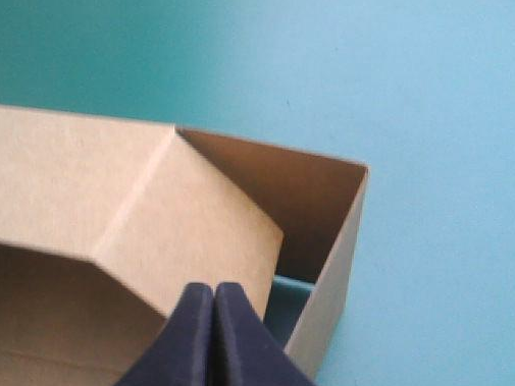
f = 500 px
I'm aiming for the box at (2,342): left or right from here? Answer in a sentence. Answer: Pretty sure it's left.
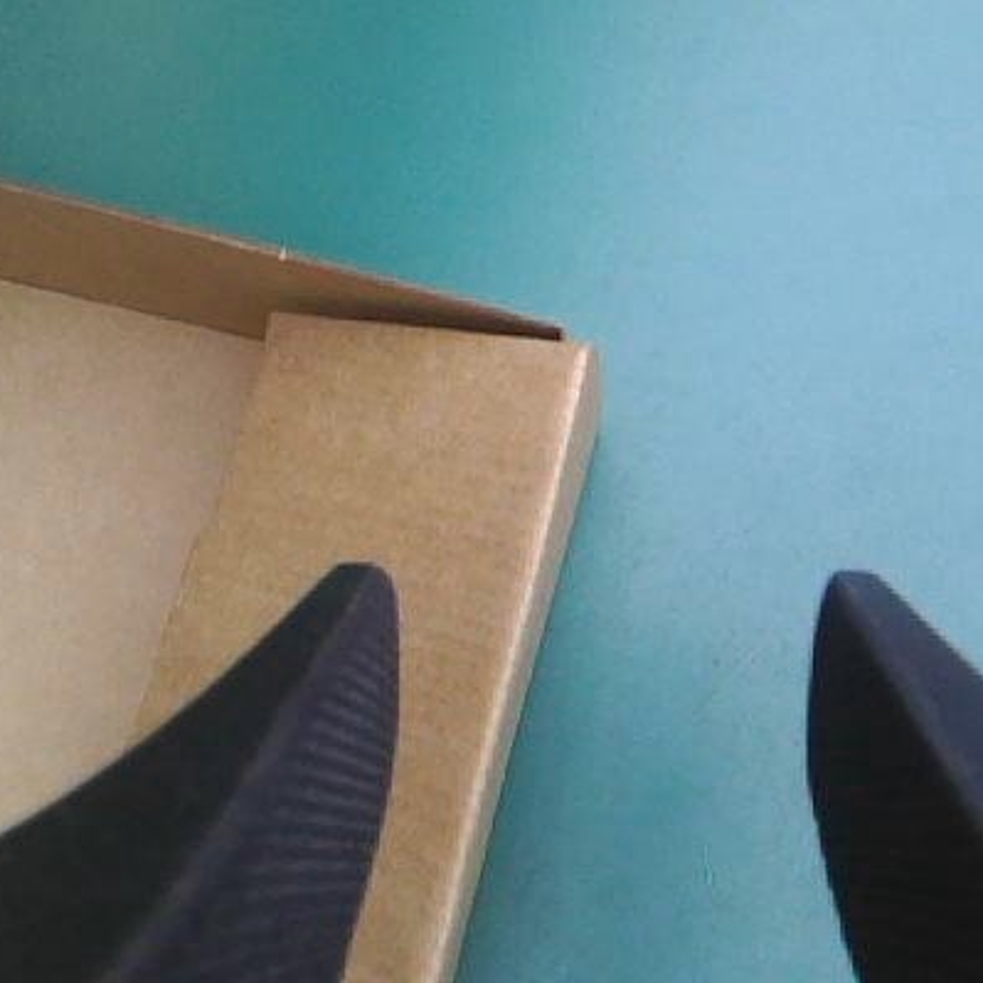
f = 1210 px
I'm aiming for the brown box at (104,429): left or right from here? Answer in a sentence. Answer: Pretty sure it's left.
